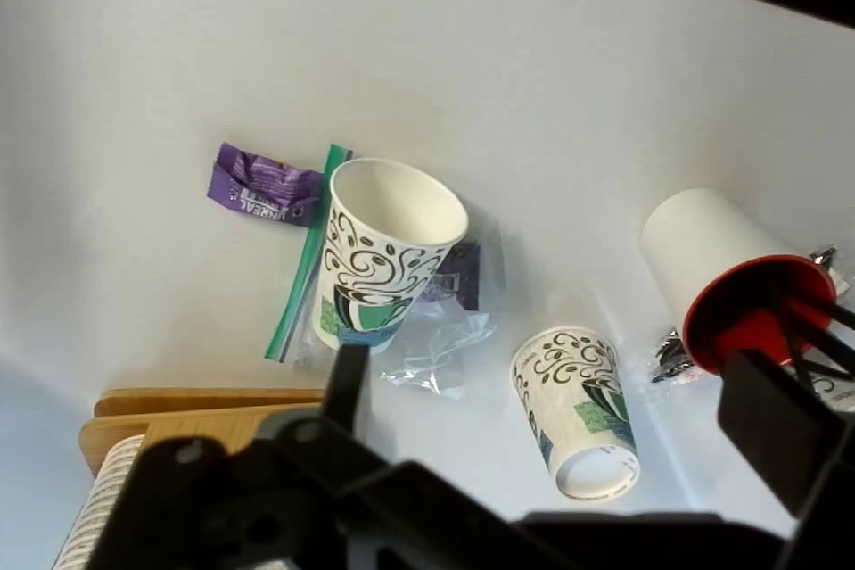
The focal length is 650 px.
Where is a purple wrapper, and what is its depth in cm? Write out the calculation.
Pixel: (271, 190)
Edges: (212, 171), (318, 204)
Size in the image = √((318 − 212)² + (204 − 171)²) = 111 px
Physical size ≈ 7.1 cm
Distance = focal length × physical size / size in the image = 650 × 7.1 / 111 = 41.6 cm
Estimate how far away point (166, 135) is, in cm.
42.3
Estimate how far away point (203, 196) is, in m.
0.45
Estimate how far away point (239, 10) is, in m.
0.38
